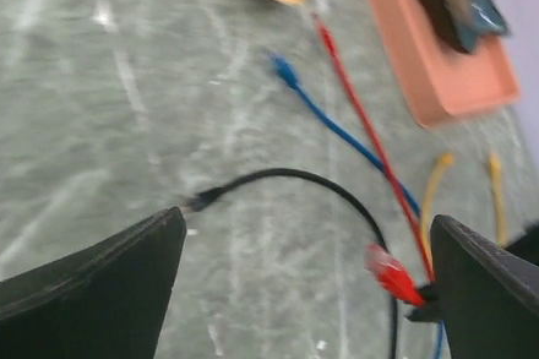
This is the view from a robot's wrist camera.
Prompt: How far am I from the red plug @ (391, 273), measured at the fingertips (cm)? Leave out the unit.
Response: 9.4

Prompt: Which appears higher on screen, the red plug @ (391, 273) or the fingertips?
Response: the fingertips

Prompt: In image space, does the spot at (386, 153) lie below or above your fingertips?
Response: above

